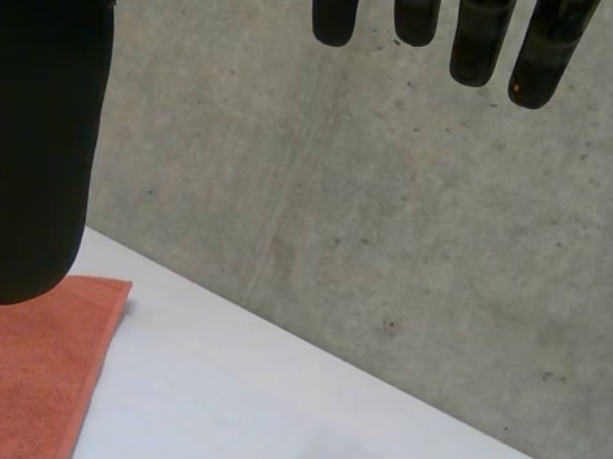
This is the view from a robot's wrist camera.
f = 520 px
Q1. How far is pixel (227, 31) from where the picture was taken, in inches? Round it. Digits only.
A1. 29

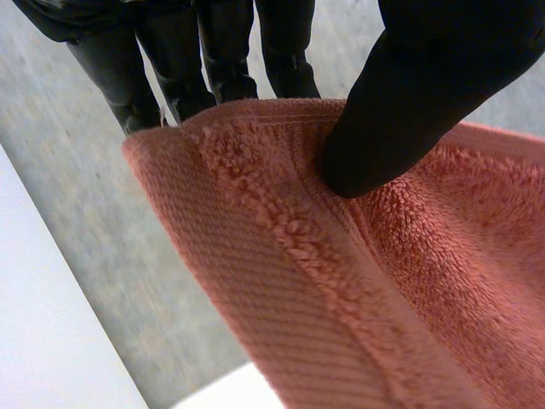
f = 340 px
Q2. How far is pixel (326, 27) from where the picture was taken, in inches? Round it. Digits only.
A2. 27

